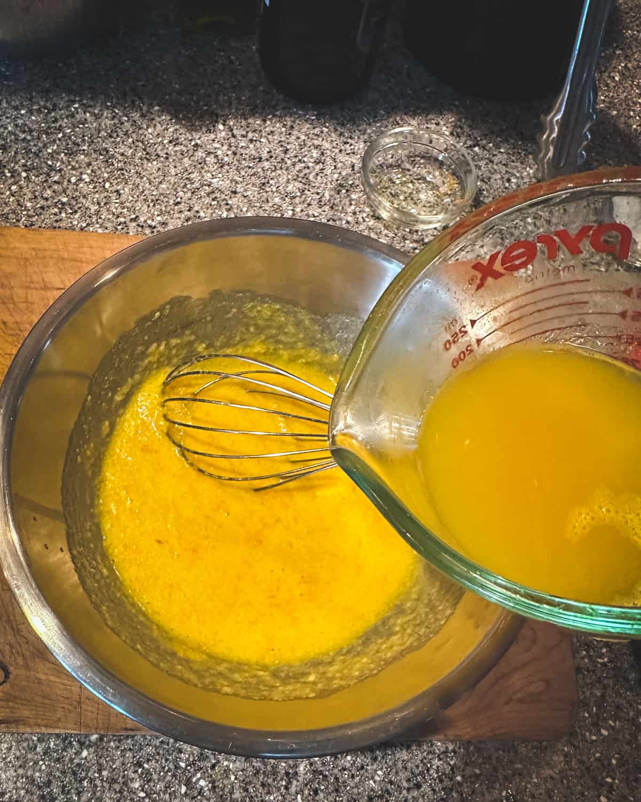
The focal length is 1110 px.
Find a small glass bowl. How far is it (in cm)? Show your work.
Location: (417, 178)
Edge pixels: (363, 161), (474, 195)
Size in pixels = sqrt((474 - 363)^2 + (195 - 161)^2) = 116 px
Physical size ≈ 7.3 cm
Depth = focal length * physical size / size in pixels = 1110 * 7.3 / 116 = 69.9 cm
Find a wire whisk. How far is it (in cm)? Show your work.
Location: (227, 402)
Edge pixels: (163, 392), (328, 445)
Size in pixels = sqrt((328 - 163)^2 + (445 - 392)^2) = 173 px
Physical size ≈ 9.5 cm
Depth = focal length * physical size / size in pixels = 1110 * 9.5 / 173 = 61.0 cm
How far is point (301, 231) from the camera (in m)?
0.573
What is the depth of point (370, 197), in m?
0.690
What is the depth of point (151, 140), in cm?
69.5
